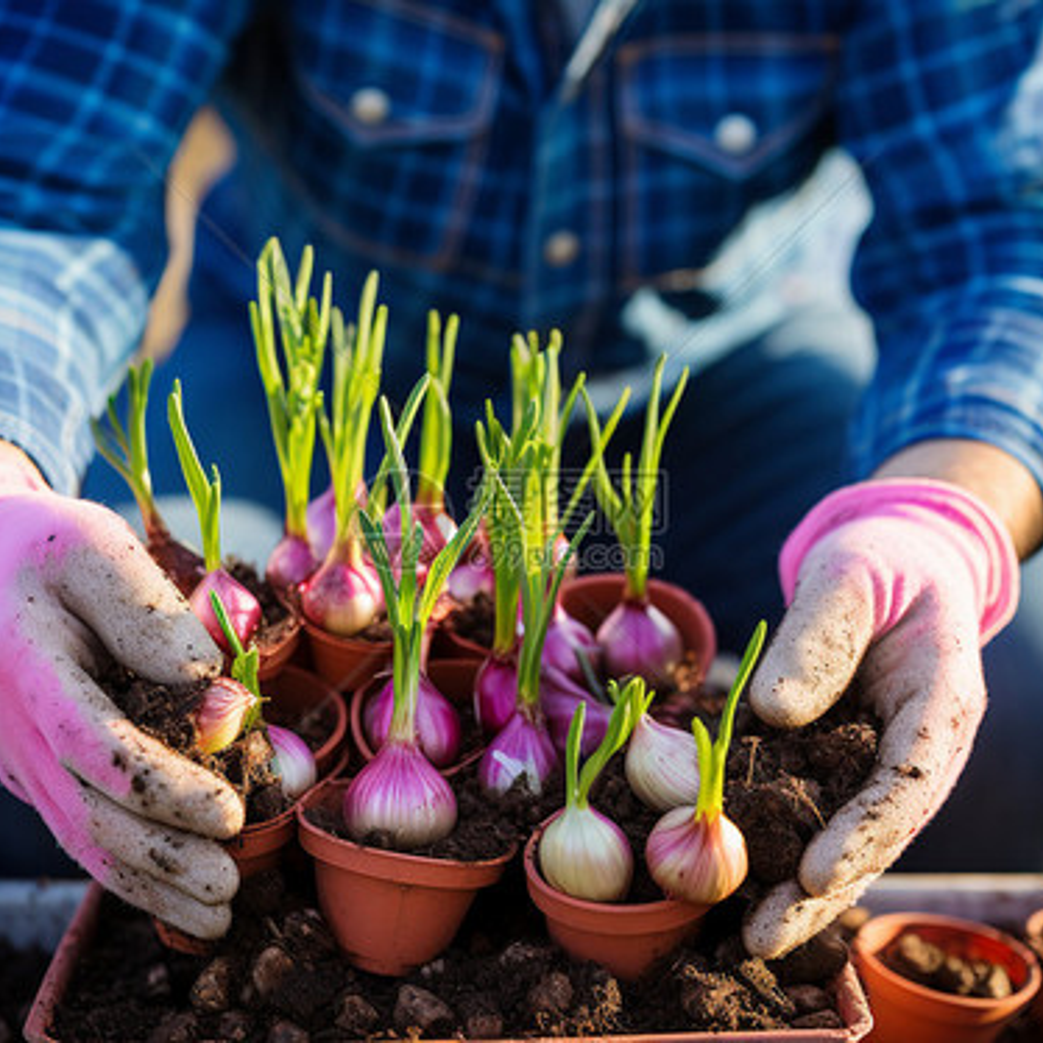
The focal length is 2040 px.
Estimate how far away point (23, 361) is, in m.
0.850
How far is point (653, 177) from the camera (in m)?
1.023
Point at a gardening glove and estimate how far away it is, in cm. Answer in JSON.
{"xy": [40, 656], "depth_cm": 70.0}
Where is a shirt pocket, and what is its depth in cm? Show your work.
Pixel: (715, 138)
Opposite edges: (623, 277), (796, 37)
Span in the image = √((796 − 623)² + (277 − 37)²) = 296 px
Physical span ≈ 14.8 cm
Depth = focal length × physical span ÷ span in the image = 2040 × 14.8 ÷ 296 = 102.0 cm
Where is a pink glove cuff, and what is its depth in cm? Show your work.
Pixel: (930, 517)
Opposite edges: (810, 511), (1016, 561)
Span in the image = √((1016 − 810)² + (561 − 511)²) = 212 px
Physical span ≈ 8.3 cm
Depth = focal length × physical span ÷ span in the image = 2040 × 8.3 ÷ 212 = 79.9 cm
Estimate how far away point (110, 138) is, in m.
0.945
